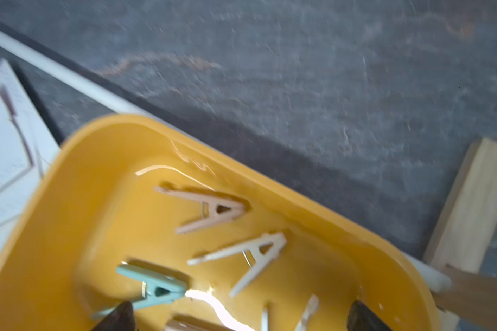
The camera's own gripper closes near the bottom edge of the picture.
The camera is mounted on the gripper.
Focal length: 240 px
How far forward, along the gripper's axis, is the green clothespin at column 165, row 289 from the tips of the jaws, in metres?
About 0.072 m.
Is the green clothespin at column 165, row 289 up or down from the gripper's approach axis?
Down.
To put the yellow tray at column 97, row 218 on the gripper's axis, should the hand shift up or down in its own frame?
Down.
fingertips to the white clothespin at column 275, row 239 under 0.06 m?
No.
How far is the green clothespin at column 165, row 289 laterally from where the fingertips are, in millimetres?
Left: 61 mm.
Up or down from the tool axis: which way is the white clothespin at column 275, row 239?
Down.
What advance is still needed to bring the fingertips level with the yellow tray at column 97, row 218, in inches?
About 4.0 in.
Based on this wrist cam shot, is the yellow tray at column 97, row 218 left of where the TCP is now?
Yes.
